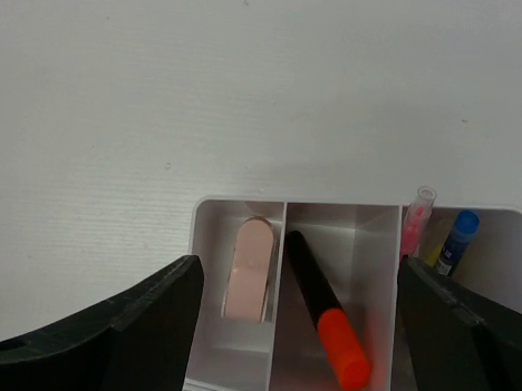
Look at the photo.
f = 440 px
A tight bounding box around the pink pen near (421, 207) must grow to also include the pink eraser near (245, 301). Which side edge has to be pushed outward, the left or right one?
1) left
2) right
1
A person stands opposite the camera, facing it. Is 'reach right from the pink pen near (421, 207)' the right advice for getting the pink eraser near (245, 301)?
1) yes
2) no
1
If you swept your eyes up from the bottom edge of the picture, which of the pink eraser near (245, 301) or the blue-capped bottle near (465, 224) would you come to first?
1) the pink eraser
2) the blue-capped bottle
1
Within the frame, could more equal-width items be lined up side by side to the right of the blue-capped bottle near (465, 224) than to its left?
1) no
2) yes
1
If the arm jogs its gripper a bit to the right in the camera image, does that move it toward or away from the blue-capped bottle near (465, 224)?
1) away from
2) toward
2
Ranked by vertical place in the image, with rank 1 nearest the top edge, which of the blue-capped bottle near (465, 224) or the pink eraser near (245, 301) has the higher-numbered rank?
1) the blue-capped bottle
2) the pink eraser
2
